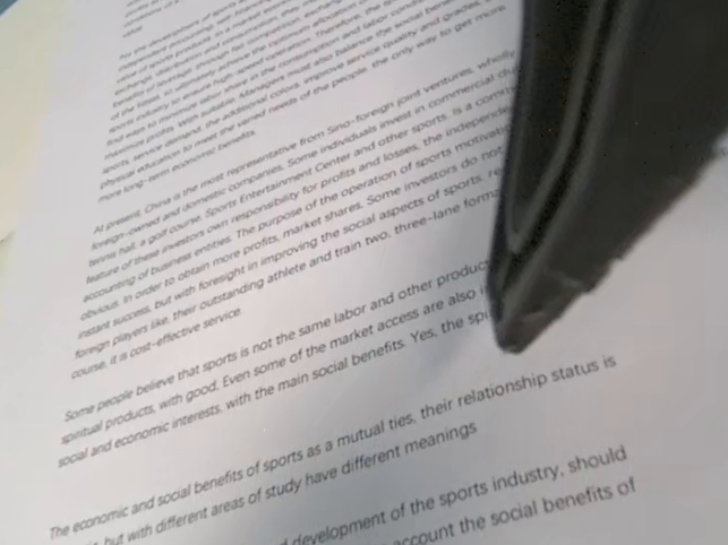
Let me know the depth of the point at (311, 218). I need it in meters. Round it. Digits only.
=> 0.21
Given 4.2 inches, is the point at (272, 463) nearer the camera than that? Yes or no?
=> No
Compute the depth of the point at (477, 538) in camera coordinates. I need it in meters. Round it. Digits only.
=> 0.14
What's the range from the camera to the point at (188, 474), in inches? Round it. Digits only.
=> 7
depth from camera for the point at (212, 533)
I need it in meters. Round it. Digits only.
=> 0.17
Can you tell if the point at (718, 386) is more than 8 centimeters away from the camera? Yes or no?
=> Yes
